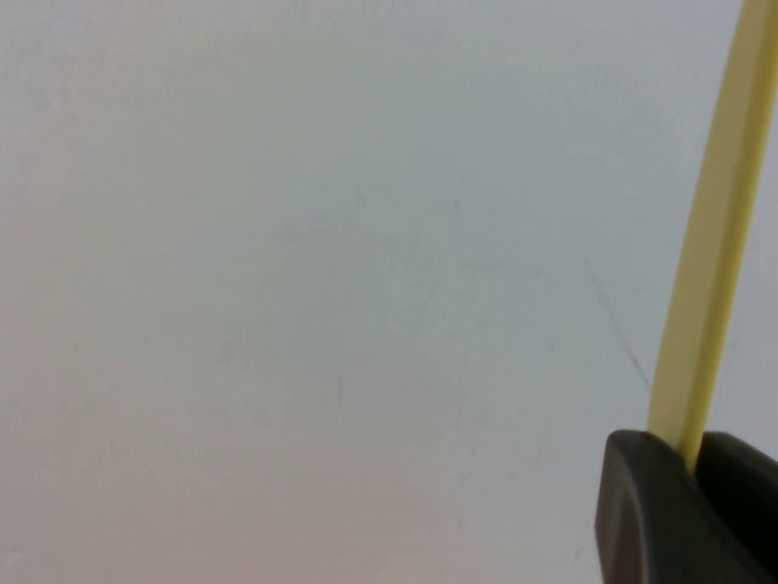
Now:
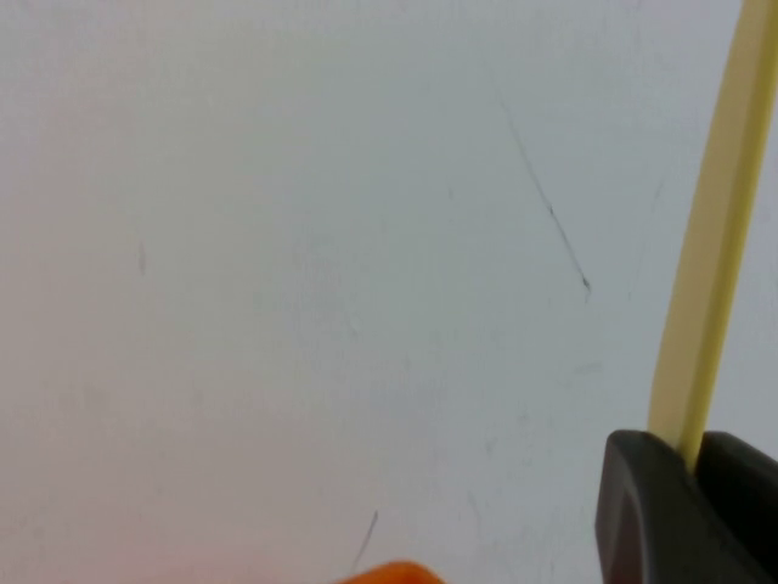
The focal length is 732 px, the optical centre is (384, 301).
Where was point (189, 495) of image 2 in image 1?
[343, 562]
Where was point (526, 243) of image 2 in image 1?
[606, 389]
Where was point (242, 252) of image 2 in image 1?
[392, 395]
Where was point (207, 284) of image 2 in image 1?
[368, 416]
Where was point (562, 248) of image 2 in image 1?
[637, 393]
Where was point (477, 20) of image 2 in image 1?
[566, 235]
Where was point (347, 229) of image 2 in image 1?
[465, 378]
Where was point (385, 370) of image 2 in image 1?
[489, 481]
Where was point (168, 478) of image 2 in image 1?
[331, 548]
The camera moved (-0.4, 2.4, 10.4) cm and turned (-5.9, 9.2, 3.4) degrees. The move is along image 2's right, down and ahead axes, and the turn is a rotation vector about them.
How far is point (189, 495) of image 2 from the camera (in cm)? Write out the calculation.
Same point in image 1: (343, 562)
Lens distortion: small
With the camera's turn undone = (343, 562) rotated by (5.9, -9.2, -3.4) degrees = (239, 489)
Parallax in x = 239 - 189 = 50 px
Pixels from centre = 239 - 384 = -145 px
Depth = (focal length * move right - pixels from centre * move ahead) / parallax = (732 * (-0.4) - (-145) * 10.4) / 50 = (-292.8 - (-1508)) / 50 = 1215.2 / 50 = 24.3 cm
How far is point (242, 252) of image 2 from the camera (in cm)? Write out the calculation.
Same point in image 1: (392, 395)
Lens distortion: small
With the camera's turn undone = (392, 395) rotated by (5.9, -9.2, -3.4) degrees = (277, 322)
Parallax in y = 322 - 252 = 70 px
Pixels from centre = 322 - 301 = 21 px
Depth = (focal length * move down - pixels from centre * move ahead) / parallax = (732 * 2.4 - 21 * 10.4) / 70 = (1756.8 - 218.4) / 70 = 1538.4 / 70 = 22.0 cm
